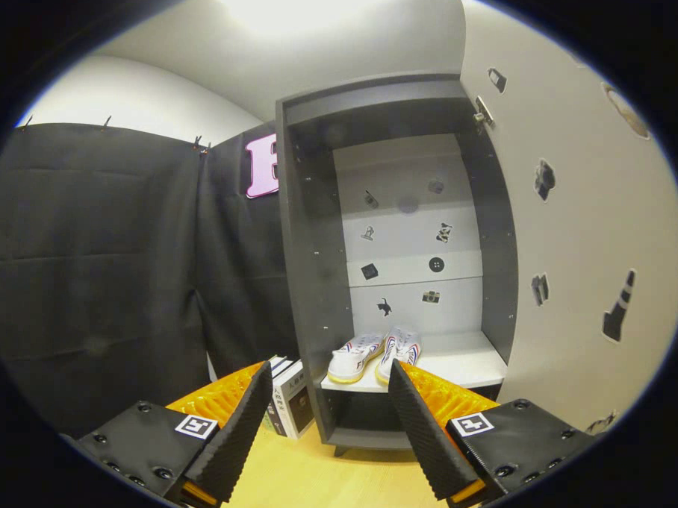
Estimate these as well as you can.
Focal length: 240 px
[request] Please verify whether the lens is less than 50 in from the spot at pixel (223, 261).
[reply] yes
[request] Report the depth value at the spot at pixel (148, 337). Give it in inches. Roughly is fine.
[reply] about 25 in
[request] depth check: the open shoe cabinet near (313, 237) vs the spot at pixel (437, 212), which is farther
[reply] the spot at pixel (437, 212)
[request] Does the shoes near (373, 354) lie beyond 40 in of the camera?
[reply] no
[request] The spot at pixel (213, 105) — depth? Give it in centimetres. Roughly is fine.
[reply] about 143 cm
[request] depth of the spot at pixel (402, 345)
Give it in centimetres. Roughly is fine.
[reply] about 42 cm
